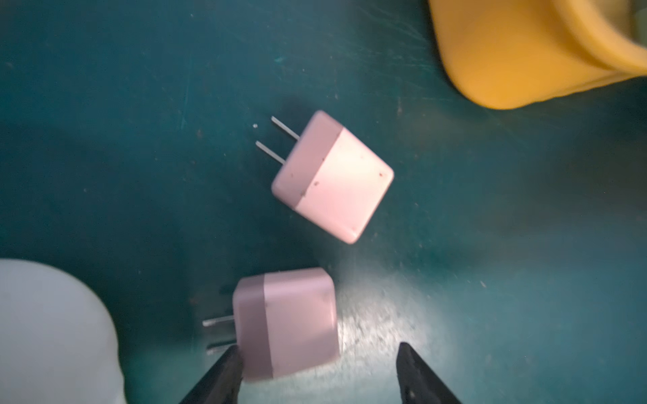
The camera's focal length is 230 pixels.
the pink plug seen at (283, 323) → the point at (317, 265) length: 35 mm.
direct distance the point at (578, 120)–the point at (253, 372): 236 mm.
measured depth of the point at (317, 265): 124 mm.
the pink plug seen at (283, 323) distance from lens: 98 mm.
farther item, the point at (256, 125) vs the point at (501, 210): The point at (501, 210).
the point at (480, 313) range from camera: 144 mm.
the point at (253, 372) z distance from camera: 96 mm.
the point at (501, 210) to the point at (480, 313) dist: 62 mm.
